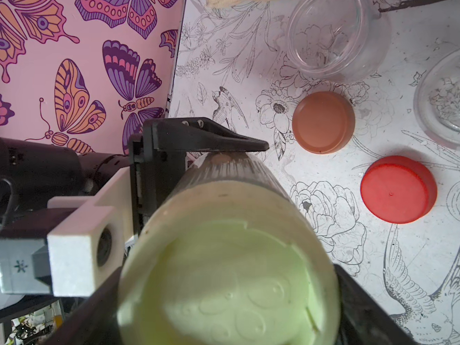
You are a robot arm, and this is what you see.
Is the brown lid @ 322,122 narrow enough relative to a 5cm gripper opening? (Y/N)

N

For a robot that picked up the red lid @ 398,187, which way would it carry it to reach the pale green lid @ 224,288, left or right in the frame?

left

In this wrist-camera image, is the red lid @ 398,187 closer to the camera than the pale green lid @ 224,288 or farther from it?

farther

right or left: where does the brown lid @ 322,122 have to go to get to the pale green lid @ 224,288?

left

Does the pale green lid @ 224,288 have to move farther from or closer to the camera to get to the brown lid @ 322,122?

farther

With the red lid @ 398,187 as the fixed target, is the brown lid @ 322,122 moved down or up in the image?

down

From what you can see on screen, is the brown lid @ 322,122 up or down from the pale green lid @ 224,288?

up

